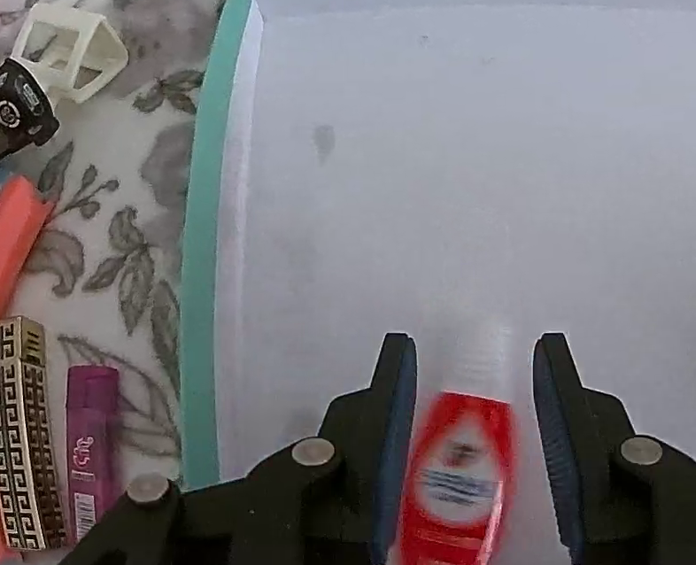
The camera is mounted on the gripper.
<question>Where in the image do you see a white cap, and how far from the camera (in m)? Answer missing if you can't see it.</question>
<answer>(x=482, y=359), 0.138 m</answer>
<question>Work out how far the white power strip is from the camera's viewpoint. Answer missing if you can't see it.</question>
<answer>missing</answer>
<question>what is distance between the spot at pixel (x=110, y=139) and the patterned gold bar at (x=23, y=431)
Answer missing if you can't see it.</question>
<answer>0.115 m</answer>
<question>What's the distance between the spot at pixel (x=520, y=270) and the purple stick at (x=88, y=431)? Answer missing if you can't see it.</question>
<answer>0.148 m</answer>
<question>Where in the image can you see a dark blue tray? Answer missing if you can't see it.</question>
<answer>missing</answer>
